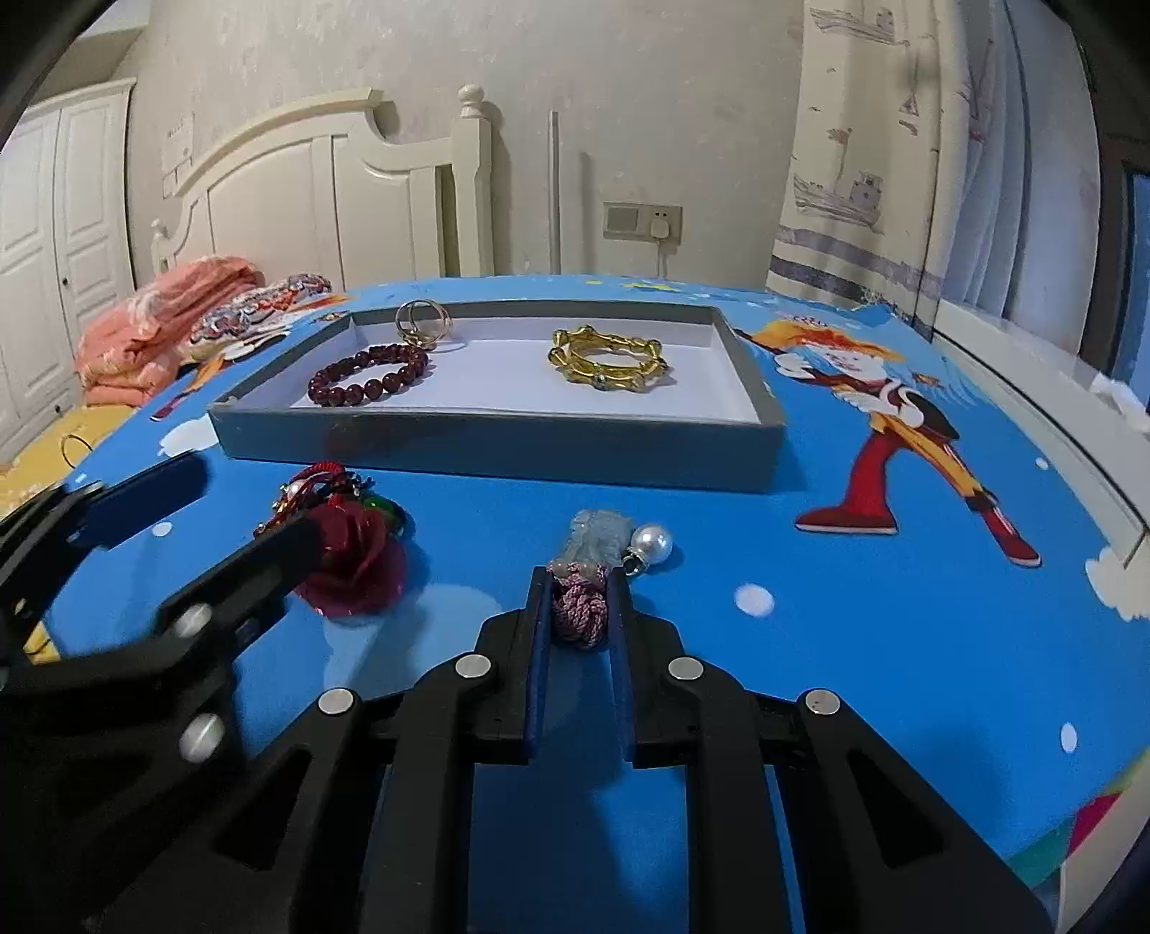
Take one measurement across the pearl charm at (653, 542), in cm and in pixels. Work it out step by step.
True size ≈ 1.7 cm
Opposite edges: (623, 558), (671, 534)
Size in pixels = √((671 − 623)² + (558 − 534)²) = 54 px
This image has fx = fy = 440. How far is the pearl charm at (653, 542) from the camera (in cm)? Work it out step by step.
Distance = focal length × true size / size in pixels = 440 × 1.7 / 54 = 13.9 cm
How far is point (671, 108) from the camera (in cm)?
69.7
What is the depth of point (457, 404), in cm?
23.5
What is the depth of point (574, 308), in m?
0.298
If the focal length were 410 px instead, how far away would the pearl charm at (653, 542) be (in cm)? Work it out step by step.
Distance = focal length × true size / size in pixels = 410 × 1.7 / 54 = 12.9 cm
